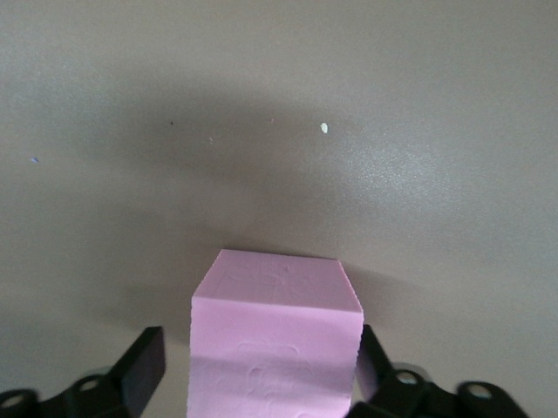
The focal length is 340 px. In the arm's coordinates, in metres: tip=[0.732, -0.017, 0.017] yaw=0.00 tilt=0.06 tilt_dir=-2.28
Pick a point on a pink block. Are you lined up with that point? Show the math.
Pink block: at (277, 320)
Where the gripper would land: (258, 333)
Gap right in the image ≈ 0.011 m
Gap up in the image ≈ 0.027 m
Image right, in the arm's axes = (cos(yaw), sin(yaw)) = (cos(0.00), sin(0.00)) = (1.000, 0.000)
Image up, in the arm's axes = (-sin(yaw), cos(yaw)) = (0.000, 1.000)
Move = gap right × image right + gap up × image up = 0.011 × (1.000, 0.000) + 0.027 × (0.000, 1.000) = (0.011, 0.027) m
Goal = tip + move = (0.732, -0.017) + (0.011, 0.027) = (0.743, 0.010) m
Length of the move = √(0.011² + 0.027²) = 0.029 m
Lined up (within 0.02 m)? 0.029 ≥ 0.02, so no
